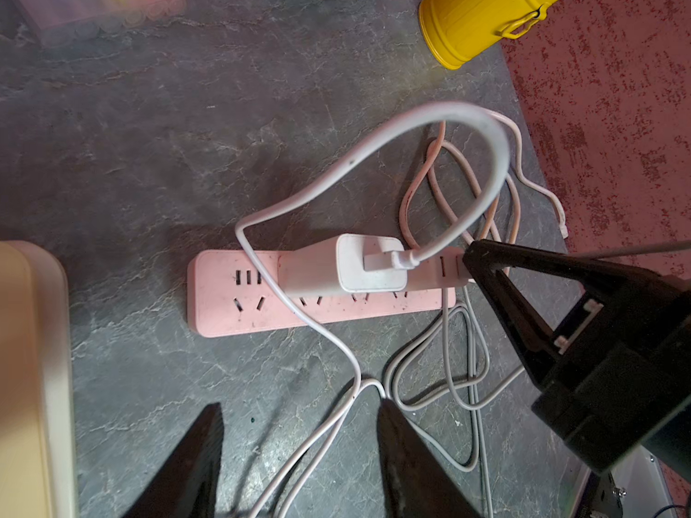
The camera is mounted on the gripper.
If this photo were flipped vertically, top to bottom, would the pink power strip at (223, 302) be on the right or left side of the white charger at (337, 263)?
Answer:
Left.
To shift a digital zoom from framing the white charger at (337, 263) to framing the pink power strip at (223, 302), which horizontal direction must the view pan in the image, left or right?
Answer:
Left.
